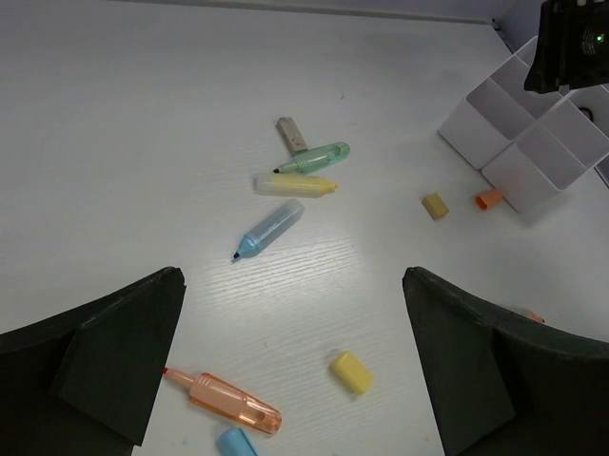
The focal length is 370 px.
between the spot at pixel column 186, row 54 and the spot at pixel column 583, row 36 which is further from camera the spot at pixel column 186, row 54
please estimate depth for the spot at pixel column 362, row 404 36.4 cm
I want the one farther from the camera, the spot at pixel column 93, row 30 or the spot at pixel column 21, row 184. the spot at pixel column 93, row 30
how far away is the spot at pixel column 330, row 319 from the camera in this shot 39.4 cm
How far into the scene is the spot at pixel column 84, row 158, counting from the camera? 39.3 cm
